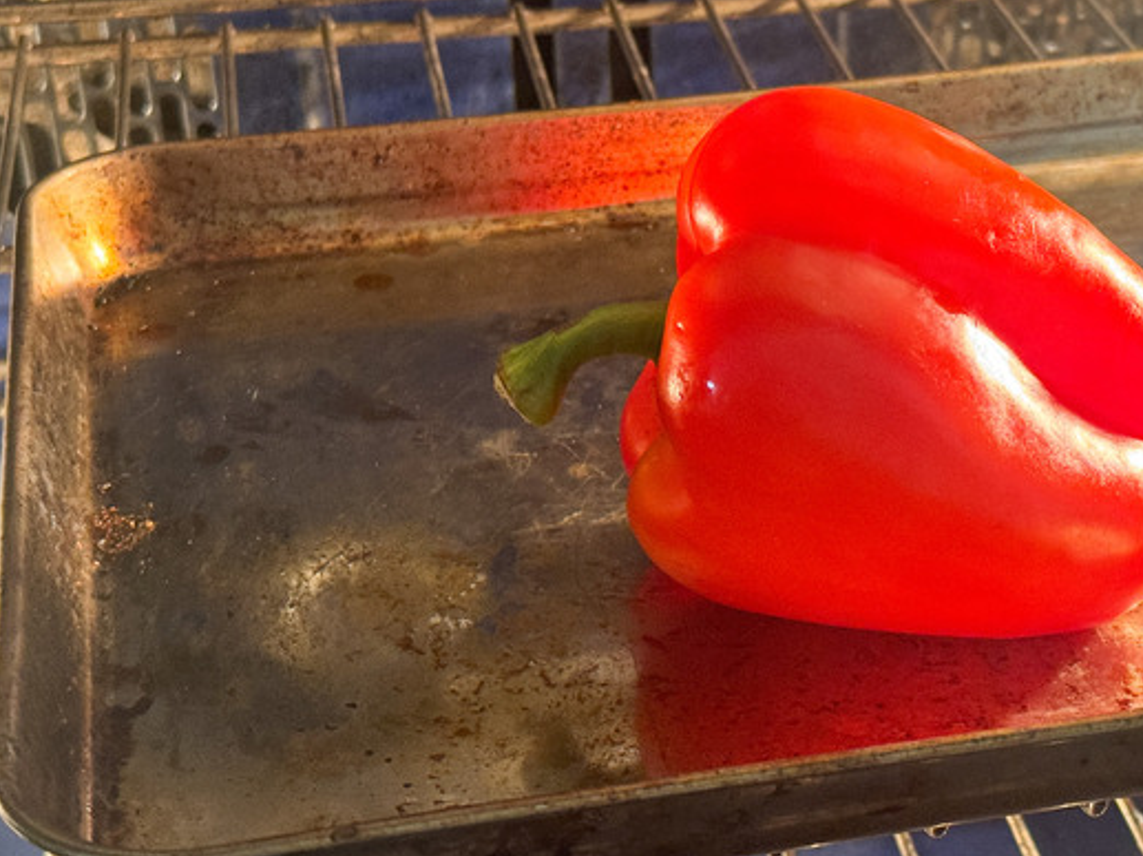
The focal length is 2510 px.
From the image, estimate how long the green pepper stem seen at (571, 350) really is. Roughly 3.4 cm.
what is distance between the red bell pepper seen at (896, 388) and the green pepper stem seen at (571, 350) Roughly 6.3 cm.
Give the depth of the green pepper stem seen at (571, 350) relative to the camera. Roughly 45.3 cm.
